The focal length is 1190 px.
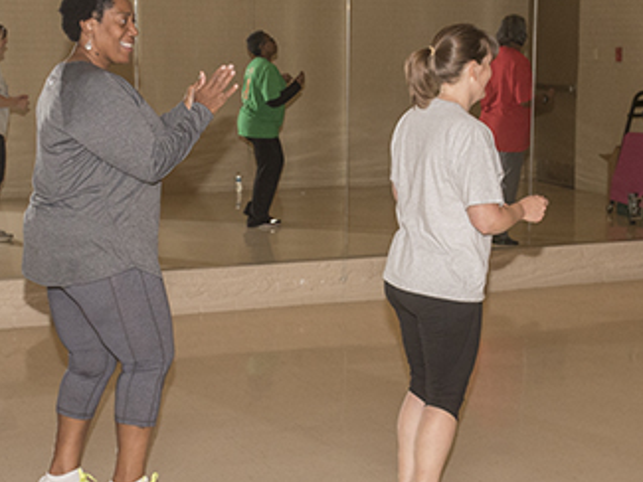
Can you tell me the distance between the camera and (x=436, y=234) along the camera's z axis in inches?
136

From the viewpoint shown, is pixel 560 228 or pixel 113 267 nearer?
pixel 113 267

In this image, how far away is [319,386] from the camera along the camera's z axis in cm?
551

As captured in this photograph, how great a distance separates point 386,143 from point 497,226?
4433 mm

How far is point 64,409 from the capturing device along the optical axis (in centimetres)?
384

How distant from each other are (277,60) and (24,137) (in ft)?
5.52

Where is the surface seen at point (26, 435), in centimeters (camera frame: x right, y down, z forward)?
(-118, 78, 478)

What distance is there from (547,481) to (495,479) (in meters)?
0.18

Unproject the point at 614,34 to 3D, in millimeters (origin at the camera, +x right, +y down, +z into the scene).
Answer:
(2037, -1438, 8198)

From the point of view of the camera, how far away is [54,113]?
3493mm

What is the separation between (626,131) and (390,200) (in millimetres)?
2426

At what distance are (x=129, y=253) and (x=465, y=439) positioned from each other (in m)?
1.81

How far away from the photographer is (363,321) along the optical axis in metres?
6.83

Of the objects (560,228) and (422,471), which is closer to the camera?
(422,471)

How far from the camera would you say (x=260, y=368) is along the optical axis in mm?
5817

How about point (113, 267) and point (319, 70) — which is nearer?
point (113, 267)

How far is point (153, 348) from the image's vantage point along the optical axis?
362 centimetres

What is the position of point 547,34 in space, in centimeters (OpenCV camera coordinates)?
(151, -138, 790)

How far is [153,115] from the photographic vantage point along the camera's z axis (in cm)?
349

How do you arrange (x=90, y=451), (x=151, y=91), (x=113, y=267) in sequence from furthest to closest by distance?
1. (x=151, y=91)
2. (x=90, y=451)
3. (x=113, y=267)

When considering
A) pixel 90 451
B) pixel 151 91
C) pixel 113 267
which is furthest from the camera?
pixel 151 91

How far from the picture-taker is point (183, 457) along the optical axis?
452 cm

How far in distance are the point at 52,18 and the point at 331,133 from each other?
1916 millimetres
